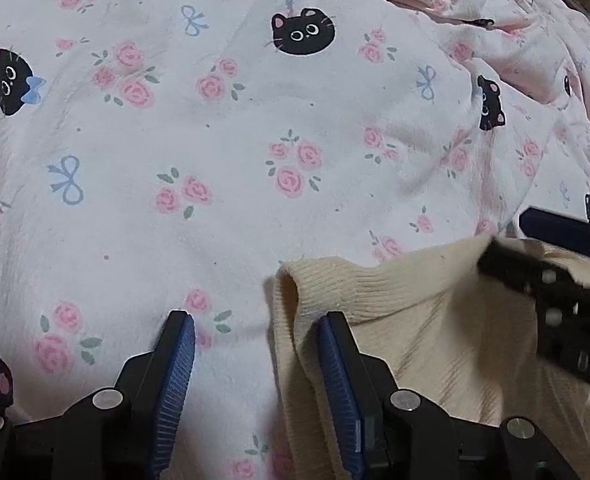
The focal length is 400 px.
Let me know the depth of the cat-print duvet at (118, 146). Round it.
13 cm
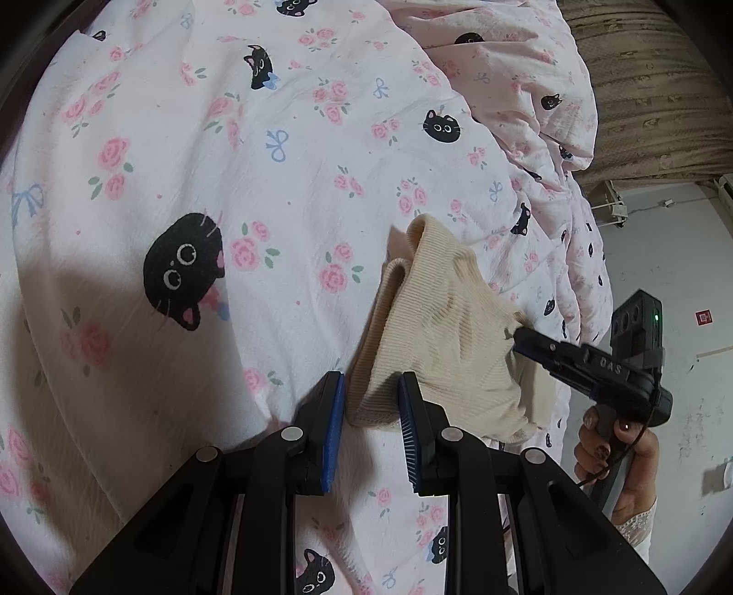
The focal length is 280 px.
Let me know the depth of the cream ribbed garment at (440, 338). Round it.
15 cm
